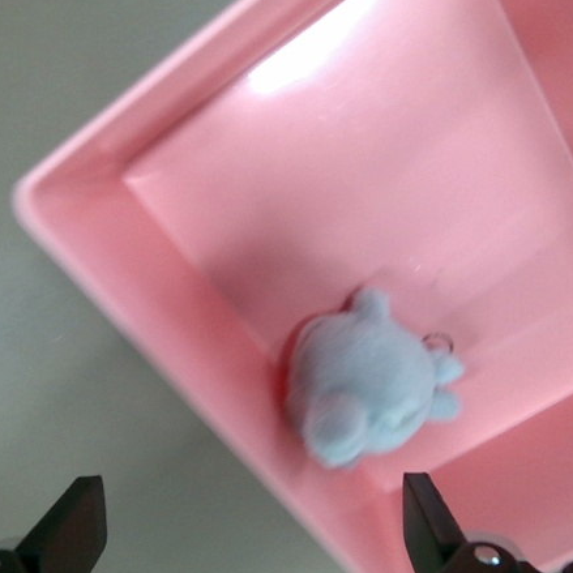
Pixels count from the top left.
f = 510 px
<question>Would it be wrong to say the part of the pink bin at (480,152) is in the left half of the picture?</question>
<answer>yes</answer>
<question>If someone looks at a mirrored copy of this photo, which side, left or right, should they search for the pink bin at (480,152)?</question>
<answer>left</answer>
